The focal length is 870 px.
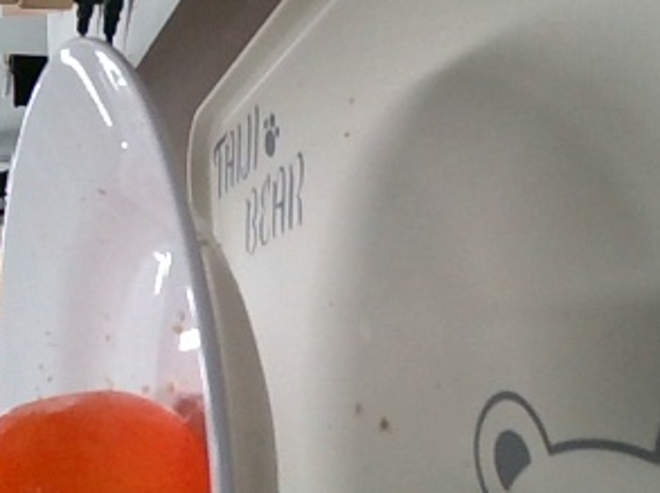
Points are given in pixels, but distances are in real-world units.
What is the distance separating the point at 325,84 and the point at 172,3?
0.30 m

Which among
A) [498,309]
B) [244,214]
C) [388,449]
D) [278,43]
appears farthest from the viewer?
[244,214]

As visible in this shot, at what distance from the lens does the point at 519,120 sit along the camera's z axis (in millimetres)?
216

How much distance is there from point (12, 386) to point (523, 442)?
0.19 meters

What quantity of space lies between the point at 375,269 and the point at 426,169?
4.7cm

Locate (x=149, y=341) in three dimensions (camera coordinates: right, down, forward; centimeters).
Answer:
(-5.3, 2.8, 25.6)

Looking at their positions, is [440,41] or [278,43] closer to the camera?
[440,41]

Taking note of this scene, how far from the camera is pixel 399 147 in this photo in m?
0.28

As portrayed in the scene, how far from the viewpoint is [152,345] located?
25.5 centimetres

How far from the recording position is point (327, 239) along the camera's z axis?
331 mm

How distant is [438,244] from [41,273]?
0.13 metres

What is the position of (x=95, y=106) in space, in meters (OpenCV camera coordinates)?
(-0.063, -0.038, 0.233)

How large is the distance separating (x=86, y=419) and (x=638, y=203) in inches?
5.06

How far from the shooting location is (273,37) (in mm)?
362

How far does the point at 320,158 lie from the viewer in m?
0.34

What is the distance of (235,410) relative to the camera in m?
0.15

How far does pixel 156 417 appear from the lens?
0.663ft

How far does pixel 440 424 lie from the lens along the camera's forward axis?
0.843 ft

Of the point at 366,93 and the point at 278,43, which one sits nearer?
the point at 366,93

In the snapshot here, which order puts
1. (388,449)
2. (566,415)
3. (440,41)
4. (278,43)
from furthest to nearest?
(278,43)
(388,449)
(440,41)
(566,415)

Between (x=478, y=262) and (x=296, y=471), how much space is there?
0.564ft

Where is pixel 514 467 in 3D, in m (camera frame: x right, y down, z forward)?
(0.047, 0.056, 0.223)
